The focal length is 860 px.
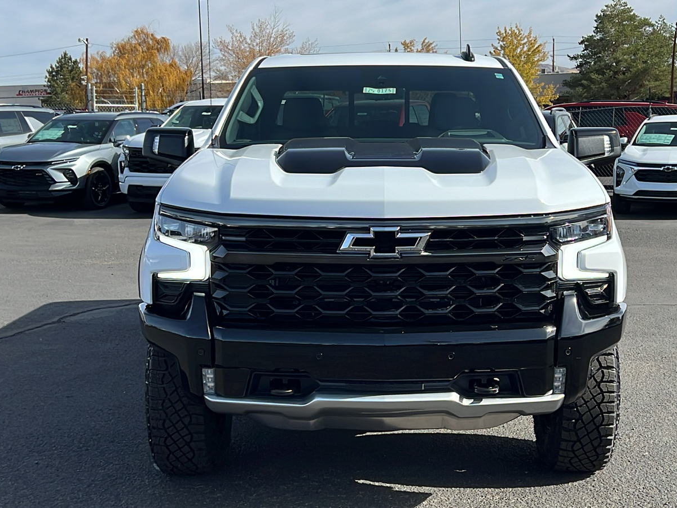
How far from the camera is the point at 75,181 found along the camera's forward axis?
14829 mm

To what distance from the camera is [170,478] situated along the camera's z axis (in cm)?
393

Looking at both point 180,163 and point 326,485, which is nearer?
point 326,485

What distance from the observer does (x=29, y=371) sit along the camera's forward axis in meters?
5.73

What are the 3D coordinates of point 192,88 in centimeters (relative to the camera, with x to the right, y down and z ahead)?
(-1148, -1302, 6850)

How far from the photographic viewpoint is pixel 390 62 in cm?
519

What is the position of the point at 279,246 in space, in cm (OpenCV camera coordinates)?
(-22, -3, 325)

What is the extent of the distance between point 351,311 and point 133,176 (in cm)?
1128

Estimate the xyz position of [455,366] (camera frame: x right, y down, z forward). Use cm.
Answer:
(44, 42, 319)

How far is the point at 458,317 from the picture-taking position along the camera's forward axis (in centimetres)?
327

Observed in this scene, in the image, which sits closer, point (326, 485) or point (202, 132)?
point (326, 485)

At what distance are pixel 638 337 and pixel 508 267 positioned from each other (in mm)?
3566

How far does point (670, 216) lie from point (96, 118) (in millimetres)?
10509

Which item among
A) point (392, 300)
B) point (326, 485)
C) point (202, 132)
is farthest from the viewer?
point (202, 132)

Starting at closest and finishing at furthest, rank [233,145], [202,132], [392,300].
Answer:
[392,300] < [233,145] < [202,132]

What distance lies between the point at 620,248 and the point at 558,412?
0.76 meters

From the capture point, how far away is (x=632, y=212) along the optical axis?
14769mm

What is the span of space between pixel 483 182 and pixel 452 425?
97cm

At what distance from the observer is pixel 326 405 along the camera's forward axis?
10.6 ft

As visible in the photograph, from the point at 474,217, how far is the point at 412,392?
0.70 m

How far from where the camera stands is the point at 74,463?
4149mm

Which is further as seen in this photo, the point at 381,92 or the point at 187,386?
the point at 381,92

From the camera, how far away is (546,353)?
3208 millimetres
